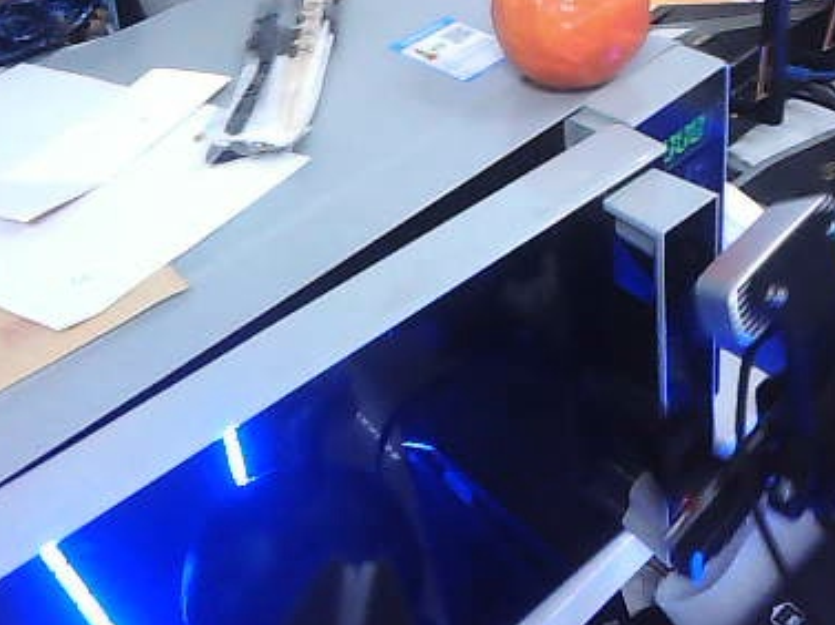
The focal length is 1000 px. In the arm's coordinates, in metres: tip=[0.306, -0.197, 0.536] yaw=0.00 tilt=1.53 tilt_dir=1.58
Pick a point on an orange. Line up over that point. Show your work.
Orange: pixel (570, 7)
Where the gripper would land: below the image
Error right in the image ≈ 0.040 m
Error up in the image ≈ 0.361 m
Image right, in the arm's axes = (cos(yaw), sin(yaw)) = (cos(0.00), sin(0.00)) = (1.000, 0.000)
Image up, in the arm's axes = (-sin(yaw), cos(yaw)) = (0.000, 1.000)
Move = error right * image right + error up * image up = 0.040 * (1.000, 0.000) + 0.361 * (0.000, 1.000) = (0.040, 0.361) m
Goal = tip + move = (0.306, -0.197) + (0.040, 0.361) = (0.346, 0.164) m
Length of the move = sqrt(0.040^2 + 0.361^2) = 0.363 m
Lined up to begin with (within 0.02 m)? 0.363 >= 0.02, so no
